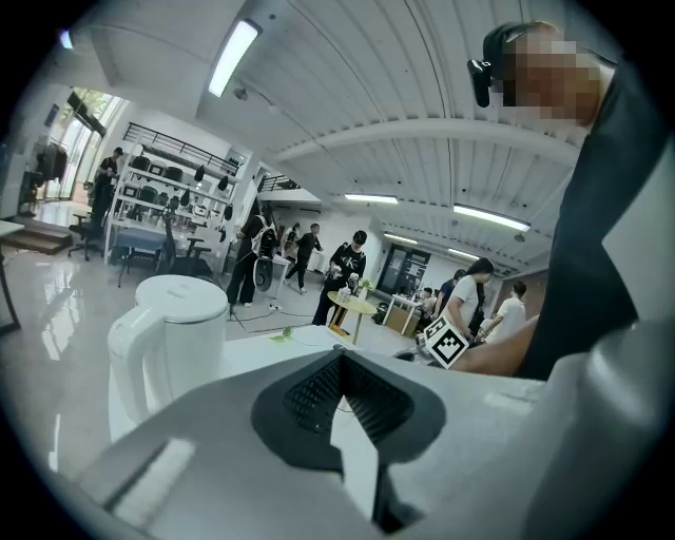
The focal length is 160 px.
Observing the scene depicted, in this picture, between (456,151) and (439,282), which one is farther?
(439,282)

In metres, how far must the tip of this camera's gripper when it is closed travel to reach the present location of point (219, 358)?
0.221

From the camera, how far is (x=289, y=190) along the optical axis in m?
4.558

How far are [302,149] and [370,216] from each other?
2462 mm

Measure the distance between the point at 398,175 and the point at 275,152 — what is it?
2.587 meters

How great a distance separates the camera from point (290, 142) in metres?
2.404

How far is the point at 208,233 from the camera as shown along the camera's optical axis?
82.87 inches

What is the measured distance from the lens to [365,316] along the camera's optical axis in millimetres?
3592

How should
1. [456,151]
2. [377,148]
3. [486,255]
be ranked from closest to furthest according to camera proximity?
[456,151]
[377,148]
[486,255]

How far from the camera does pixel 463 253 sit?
3.627 meters

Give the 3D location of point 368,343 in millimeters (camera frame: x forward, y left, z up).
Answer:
(2402, -477, -1161)

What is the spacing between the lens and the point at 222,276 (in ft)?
8.889

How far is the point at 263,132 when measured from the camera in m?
2.193

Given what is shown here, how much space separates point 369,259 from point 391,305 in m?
1.573

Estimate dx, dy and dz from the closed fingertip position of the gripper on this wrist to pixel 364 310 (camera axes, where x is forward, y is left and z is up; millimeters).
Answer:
(1478, -253, -352)

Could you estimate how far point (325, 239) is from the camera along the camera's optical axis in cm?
459.1

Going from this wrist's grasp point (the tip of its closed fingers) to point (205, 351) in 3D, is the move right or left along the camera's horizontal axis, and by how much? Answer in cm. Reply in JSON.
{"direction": "left", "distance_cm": 18.0}

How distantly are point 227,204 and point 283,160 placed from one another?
58.67 inches

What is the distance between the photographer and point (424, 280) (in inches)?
177.45

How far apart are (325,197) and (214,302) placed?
4484 mm

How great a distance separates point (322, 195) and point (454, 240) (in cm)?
392.2

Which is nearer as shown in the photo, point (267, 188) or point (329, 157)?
point (329, 157)

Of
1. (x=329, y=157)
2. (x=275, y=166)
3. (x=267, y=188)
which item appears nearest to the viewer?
(x=329, y=157)

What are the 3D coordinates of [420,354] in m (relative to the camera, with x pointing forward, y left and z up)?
(0.303, -0.178, -0.184)

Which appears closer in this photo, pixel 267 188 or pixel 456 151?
pixel 456 151

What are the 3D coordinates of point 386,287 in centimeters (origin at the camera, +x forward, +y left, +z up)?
(470.8, -144.8, -50.1)

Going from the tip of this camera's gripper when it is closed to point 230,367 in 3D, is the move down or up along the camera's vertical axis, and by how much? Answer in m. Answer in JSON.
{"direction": "down", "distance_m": 0.194}
